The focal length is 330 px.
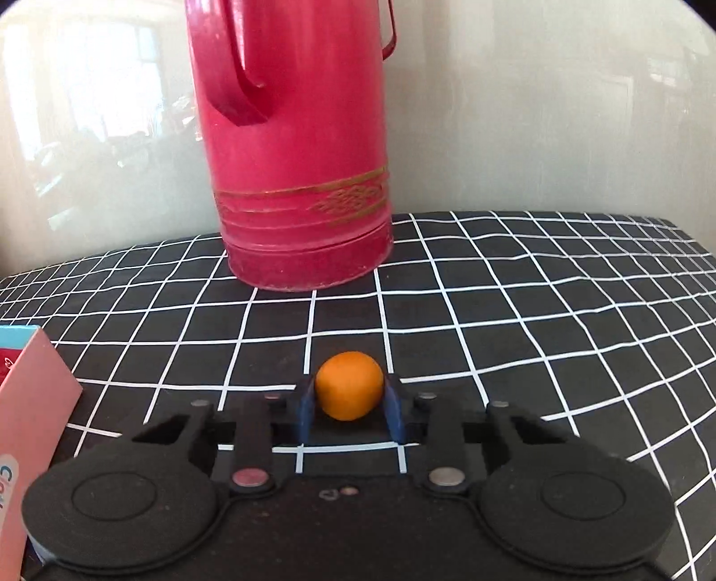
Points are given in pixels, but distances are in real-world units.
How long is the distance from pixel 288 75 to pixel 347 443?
0.197 m

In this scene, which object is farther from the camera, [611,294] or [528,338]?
[611,294]

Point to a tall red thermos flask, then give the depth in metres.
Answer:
(295, 148), 0.185 metres

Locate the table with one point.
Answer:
(514,313)

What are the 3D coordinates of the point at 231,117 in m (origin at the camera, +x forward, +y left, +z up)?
(0.161, 0.069, 0.107)

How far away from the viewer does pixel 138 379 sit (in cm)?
17.6

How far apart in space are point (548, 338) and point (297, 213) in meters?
0.181

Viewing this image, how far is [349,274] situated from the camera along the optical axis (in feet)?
0.800

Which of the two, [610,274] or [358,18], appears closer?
[358,18]

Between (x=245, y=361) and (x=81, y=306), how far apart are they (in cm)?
21.0

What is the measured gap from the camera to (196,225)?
0.351 m

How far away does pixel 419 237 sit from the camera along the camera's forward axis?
11.57 inches

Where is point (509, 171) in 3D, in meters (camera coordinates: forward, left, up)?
(0.330, -0.182, 0.151)

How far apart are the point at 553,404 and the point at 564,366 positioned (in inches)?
1.23

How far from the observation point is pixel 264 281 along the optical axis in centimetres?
24.2

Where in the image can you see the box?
[31, 393]

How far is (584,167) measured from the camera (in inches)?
12.62

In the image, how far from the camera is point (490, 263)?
25.4 cm

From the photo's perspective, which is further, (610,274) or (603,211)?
(603,211)

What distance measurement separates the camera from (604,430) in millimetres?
126
